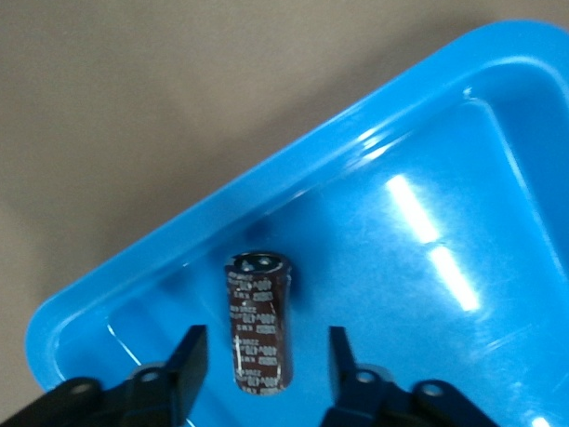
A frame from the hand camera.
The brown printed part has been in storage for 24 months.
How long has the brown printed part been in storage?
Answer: 24 months
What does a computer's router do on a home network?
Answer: It passes data between the devices on the home network and the internet.
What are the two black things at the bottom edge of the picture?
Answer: Gripper fingers
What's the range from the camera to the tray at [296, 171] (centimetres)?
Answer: Roughly 13.2 cm.
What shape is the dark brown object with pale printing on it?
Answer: A cylinder
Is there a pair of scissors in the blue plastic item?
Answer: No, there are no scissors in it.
